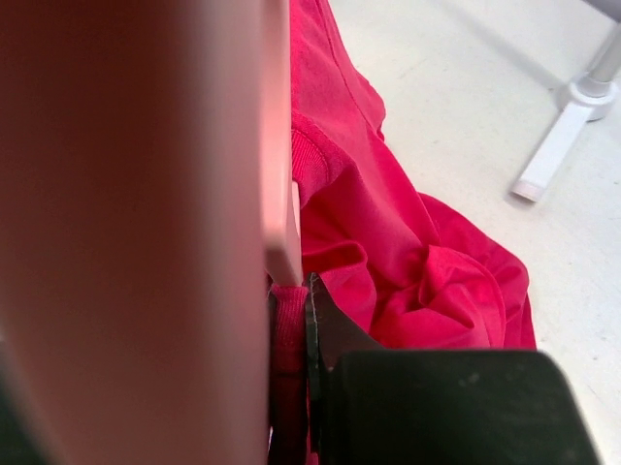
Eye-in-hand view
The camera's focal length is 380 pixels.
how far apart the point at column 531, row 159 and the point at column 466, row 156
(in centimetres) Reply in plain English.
Taking depth into account, the point at column 531, row 159 and the point at column 466, row 156 are 7.7 cm apart.
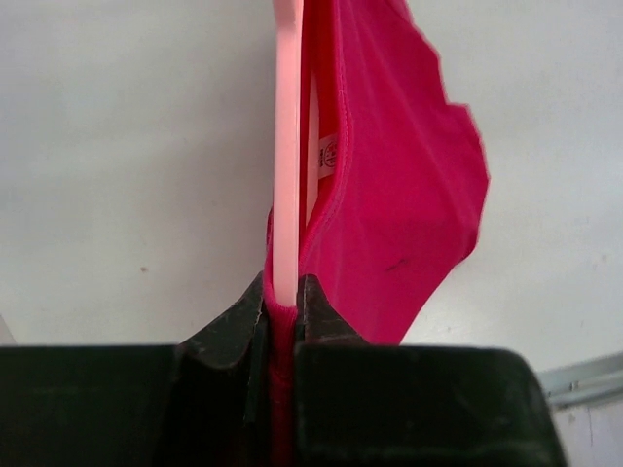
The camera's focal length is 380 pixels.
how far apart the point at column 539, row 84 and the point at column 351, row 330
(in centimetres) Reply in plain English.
Taking depth into account, the point at column 539, row 84 and the point at column 351, row 330 are 51.9 cm apart.
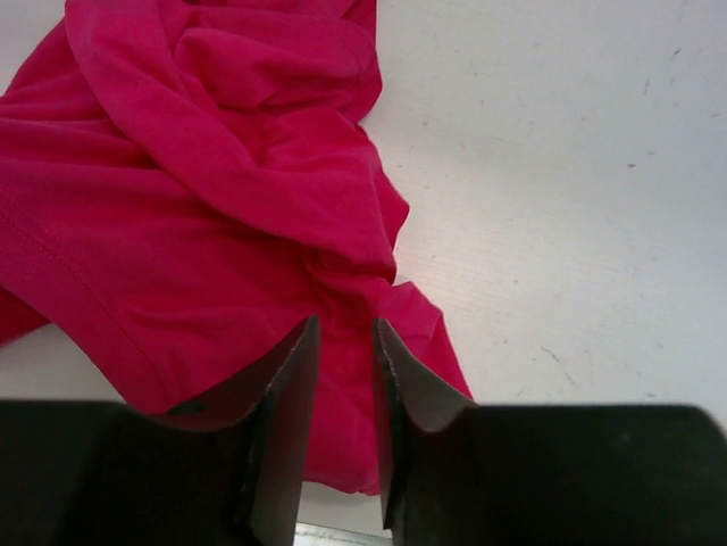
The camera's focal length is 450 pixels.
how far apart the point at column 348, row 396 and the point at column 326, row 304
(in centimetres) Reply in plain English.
Taking depth into account, the point at column 348, row 396 and the point at column 326, row 304 are 5.7 cm apart.
